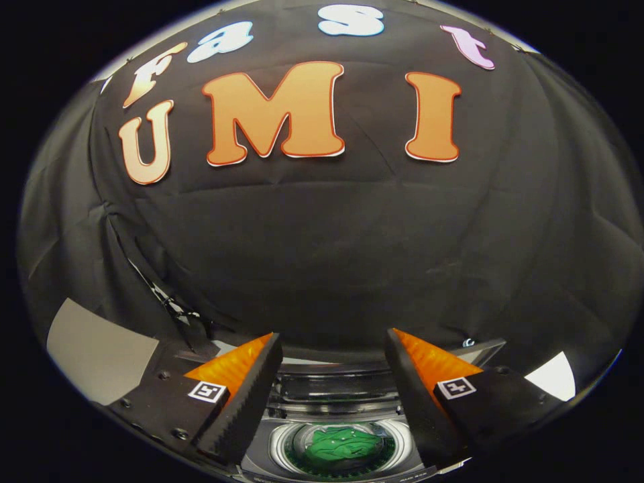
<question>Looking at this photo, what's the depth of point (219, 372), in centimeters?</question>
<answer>Looks like 8.6 centimeters.</answer>
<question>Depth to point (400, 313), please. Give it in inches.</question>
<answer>Its depth is about 31.5 inches.</answer>
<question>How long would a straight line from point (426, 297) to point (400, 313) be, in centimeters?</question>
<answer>Straight line: 13.4 centimeters.</answer>
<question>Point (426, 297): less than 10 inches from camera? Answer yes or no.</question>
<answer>No</answer>
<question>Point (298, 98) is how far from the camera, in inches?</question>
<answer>18.2 inches from the camera.</answer>
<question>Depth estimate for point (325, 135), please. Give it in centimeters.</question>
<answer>Around 51.6 centimeters.</answer>
